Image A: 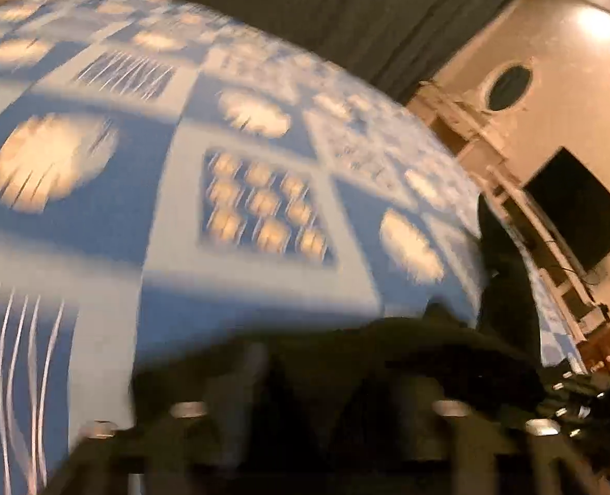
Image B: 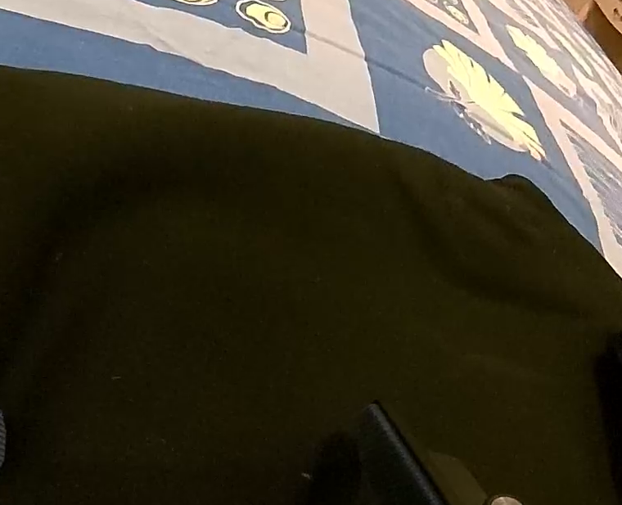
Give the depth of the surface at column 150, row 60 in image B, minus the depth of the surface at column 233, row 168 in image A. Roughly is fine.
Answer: -0.1 m
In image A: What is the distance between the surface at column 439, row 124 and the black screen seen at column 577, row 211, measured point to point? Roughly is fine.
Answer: 1.5 m
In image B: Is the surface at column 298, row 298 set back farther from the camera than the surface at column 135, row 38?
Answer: no
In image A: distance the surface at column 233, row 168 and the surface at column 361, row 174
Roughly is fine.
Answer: 0.2 m
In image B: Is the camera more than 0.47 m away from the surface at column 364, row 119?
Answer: no
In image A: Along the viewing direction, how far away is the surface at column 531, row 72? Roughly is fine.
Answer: 2.0 m
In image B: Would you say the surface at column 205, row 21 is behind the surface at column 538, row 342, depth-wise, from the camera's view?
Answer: yes
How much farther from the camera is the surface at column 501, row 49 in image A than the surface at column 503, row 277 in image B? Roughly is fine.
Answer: 2.1 m
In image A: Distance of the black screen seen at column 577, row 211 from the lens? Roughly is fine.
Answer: 1.4 m
